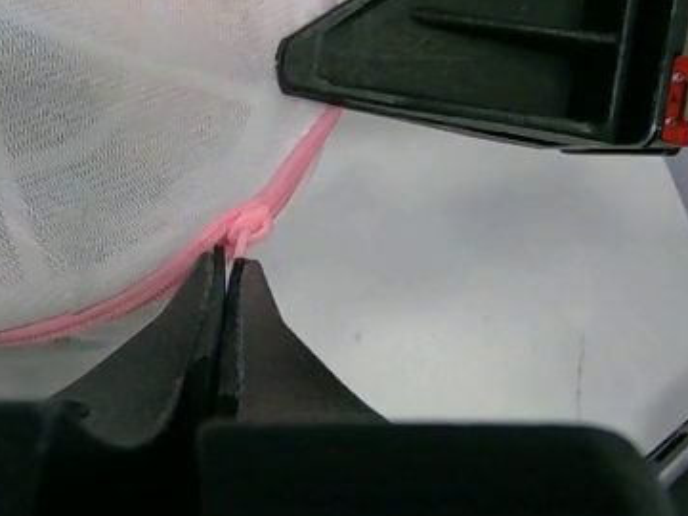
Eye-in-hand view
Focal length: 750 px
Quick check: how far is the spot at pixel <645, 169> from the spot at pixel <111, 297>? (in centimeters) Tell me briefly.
Roughly 56.3 centimeters.

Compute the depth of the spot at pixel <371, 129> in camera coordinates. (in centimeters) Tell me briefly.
41.9 centimeters from the camera.

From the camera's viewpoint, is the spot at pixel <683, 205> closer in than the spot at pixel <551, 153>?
no

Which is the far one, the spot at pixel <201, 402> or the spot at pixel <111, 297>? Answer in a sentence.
The spot at pixel <111, 297>, it's more distant.

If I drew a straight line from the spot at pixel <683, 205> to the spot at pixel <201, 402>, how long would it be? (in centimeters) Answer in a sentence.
They're about 65.0 centimeters apart.

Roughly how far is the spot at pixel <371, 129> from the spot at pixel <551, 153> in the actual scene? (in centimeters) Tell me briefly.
Looks like 17.6 centimeters.

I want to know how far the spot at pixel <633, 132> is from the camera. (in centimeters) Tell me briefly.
Roughly 17.6 centimeters from the viewpoint.

